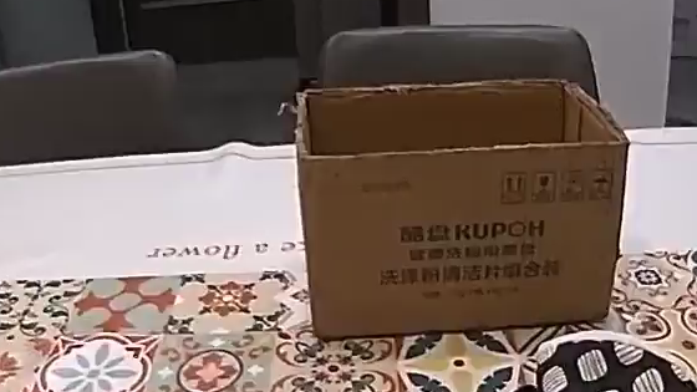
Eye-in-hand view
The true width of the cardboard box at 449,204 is 228 mm.
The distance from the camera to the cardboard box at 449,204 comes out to 517 mm.
